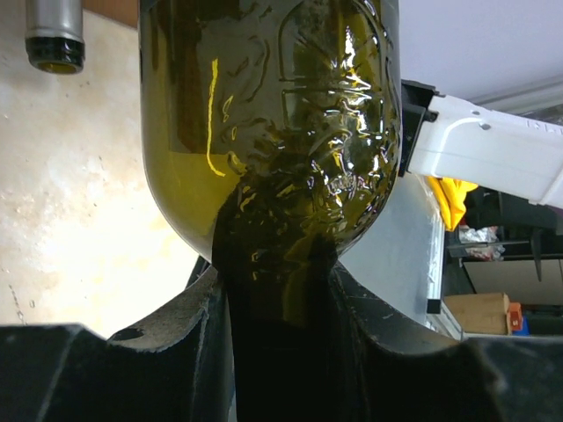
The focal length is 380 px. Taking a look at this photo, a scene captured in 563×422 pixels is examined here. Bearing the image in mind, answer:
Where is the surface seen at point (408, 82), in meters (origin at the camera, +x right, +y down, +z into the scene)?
(0.116, -0.117, 0.346)

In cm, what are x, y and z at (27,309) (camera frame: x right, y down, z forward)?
(-14.2, 5.5, 20.9)

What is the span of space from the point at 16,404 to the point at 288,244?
6.6cm

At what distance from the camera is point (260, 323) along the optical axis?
9.8cm

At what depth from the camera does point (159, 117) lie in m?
0.089

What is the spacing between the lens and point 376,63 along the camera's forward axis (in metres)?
0.094

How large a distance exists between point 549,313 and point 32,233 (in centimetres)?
536.6

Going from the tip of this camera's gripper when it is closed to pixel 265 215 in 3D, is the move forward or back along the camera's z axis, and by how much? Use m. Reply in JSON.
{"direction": "back", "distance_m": 0.061}

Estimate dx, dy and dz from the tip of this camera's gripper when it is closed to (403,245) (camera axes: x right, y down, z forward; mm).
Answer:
(216, 42, 524)

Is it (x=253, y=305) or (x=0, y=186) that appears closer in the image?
(x=253, y=305)

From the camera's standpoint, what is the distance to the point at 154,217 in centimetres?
28.1

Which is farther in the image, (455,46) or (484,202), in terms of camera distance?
(484,202)

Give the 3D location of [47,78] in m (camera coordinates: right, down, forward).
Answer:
(-0.145, -0.082, 0.231)

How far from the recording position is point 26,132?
8.60 inches

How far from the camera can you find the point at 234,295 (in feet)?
0.318

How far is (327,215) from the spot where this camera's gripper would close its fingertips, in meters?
0.062

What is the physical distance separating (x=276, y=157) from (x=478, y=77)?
2.162ft

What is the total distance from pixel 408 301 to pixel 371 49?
2.087ft

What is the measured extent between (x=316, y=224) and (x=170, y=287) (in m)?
0.222

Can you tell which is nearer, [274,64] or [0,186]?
[274,64]

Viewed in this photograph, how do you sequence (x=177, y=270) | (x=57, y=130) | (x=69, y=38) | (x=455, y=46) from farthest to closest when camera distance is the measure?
(x=455, y=46)
(x=177, y=270)
(x=57, y=130)
(x=69, y=38)

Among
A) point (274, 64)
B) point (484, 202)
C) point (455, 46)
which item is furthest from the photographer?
point (484, 202)

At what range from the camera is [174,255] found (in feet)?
0.958

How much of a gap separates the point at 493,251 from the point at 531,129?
165.60 inches

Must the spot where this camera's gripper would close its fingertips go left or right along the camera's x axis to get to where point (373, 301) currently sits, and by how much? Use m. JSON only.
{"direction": "right", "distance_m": 0.024}

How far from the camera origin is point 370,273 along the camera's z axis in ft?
1.820

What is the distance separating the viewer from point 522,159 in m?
0.294
